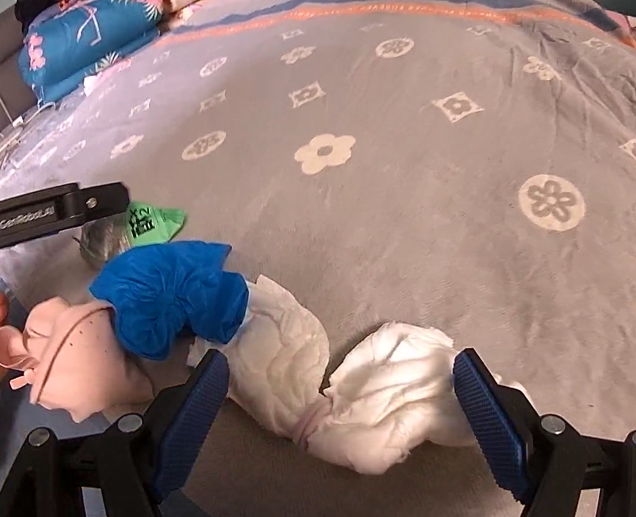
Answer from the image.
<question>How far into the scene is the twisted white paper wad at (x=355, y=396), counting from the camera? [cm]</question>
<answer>10.9</answer>
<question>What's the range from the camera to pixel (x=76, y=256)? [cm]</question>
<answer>24.4</answer>
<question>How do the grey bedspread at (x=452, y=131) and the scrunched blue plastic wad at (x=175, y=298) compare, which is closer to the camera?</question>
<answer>scrunched blue plastic wad</answer>
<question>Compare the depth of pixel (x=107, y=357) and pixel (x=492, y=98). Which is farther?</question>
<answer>pixel (x=492, y=98)</answer>
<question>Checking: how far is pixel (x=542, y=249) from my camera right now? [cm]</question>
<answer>15.1</answer>
